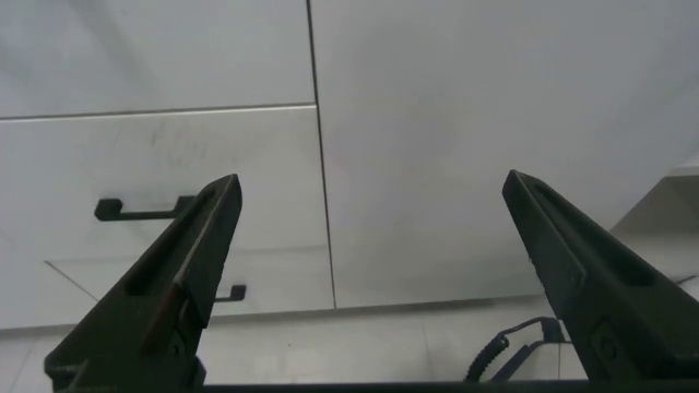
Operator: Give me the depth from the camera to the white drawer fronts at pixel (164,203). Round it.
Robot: 15 inches.
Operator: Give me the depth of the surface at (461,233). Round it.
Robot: 17 inches.
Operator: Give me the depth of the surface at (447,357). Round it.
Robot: 26 inches.
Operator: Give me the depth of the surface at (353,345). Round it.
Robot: 26 inches.
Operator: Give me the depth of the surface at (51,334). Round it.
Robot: 26 inches.
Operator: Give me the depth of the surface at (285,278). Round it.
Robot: 20 inches.
